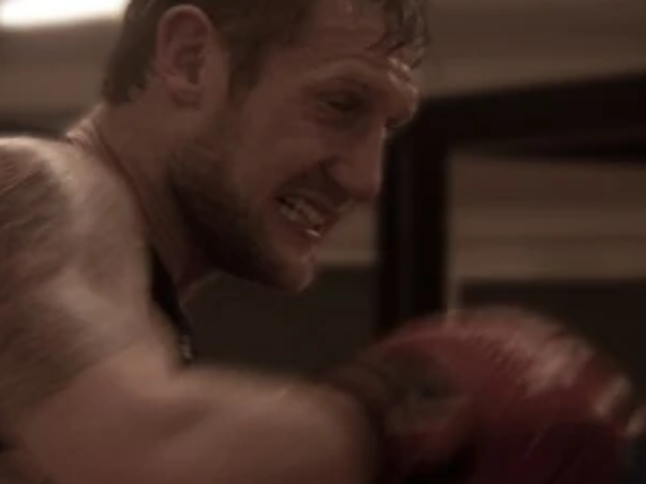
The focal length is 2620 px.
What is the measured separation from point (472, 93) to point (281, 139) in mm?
2805

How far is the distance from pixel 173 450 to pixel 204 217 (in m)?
0.30

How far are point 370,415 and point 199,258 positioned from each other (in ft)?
0.91

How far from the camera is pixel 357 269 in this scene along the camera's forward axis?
5.87 m

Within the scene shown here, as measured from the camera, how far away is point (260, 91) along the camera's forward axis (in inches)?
57.9

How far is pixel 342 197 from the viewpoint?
4.91ft

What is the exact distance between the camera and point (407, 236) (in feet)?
14.3

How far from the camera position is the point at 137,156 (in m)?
1.50

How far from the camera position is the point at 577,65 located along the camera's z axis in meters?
5.64

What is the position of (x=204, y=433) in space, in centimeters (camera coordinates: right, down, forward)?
(-6, 9, 122)

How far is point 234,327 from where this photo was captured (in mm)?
5859

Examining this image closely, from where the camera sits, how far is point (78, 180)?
53.6 inches

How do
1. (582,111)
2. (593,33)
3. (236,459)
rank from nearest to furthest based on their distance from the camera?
(236,459) → (582,111) → (593,33)

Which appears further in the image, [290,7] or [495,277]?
[495,277]

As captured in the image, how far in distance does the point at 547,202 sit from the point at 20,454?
14.6 ft

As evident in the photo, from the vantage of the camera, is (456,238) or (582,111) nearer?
(582,111)

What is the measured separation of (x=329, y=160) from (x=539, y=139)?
8.88ft

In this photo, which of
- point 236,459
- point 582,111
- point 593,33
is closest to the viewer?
point 236,459

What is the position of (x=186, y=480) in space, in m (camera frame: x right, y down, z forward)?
(-0.06, 0.11, 1.21)

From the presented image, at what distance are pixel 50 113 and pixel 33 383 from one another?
3884 mm

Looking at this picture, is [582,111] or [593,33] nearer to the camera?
[582,111]

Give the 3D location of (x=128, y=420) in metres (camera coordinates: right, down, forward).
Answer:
(-0.09, 0.08, 1.23)

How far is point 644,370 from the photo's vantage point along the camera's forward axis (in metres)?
5.78
